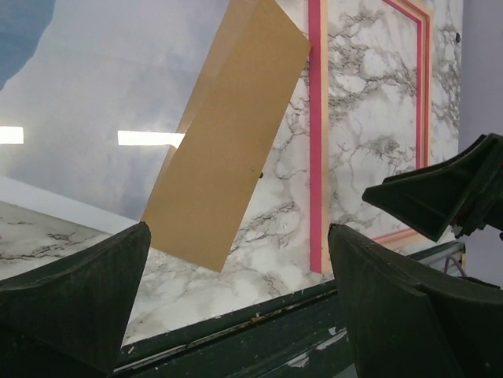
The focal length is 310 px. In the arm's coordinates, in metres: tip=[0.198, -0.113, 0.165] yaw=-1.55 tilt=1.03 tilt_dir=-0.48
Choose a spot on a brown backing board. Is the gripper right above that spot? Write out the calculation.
Brown backing board: at (257, 55)
Spot straight below the gripper: (137, 211)
Offset right in the picture ≈ 0.131 m
Offset up in the picture ≈ 0.166 m
Picture right, in the arm's axes = (cos(yaw), sin(yaw)) = (cos(-1.55), sin(-1.55)) = (0.021, -1.000)
Picture up, in the arm's axes = (-sin(yaw), cos(yaw)) = (1.000, 0.021)
Move = offset right · picture right + offset up · picture up = 0.131 · (0.021, -1.000) + 0.166 · (1.000, 0.021) = (0.169, -0.128) m
Target = tip + move = (0.198, -0.113) + (0.169, -0.128) = (0.367, -0.241) m
Distance to move = √(0.169² + (-0.128)²) = 0.212 m
Lined up (within 0.02 m)? 0.212 ≥ 0.02, so no
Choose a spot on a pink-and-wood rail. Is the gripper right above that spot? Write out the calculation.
Pink-and-wood rail: at (317, 94)
Spot straight below the gripper: (137, 211)
Offset right in the picture ≈ 0.224 m
Offset up in the picture ≈ 0.138 m
Picture right, in the arm's axes = (cos(yaw), sin(yaw)) = (cos(-1.55), sin(-1.55)) = (0.021, -1.000)
Picture up, in the arm's axes = (-sin(yaw), cos(yaw)) = (1.000, 0.021)
Move = offset right · picture right + offset up · picture up = 0.224 · (0.021, -1.000) + 0.138 · (1.000, 0.021) = (0.143, -0.221) m
Target = tip + move = (0.198, -0.113) + (0.143, -0.221) = (0.341, -0.334) m
Distance to move = √(0.143² + (-0.221)²) = 0.263 m
Lined up (within 0.02 m)? 0.263 ≥ 0.02, so no
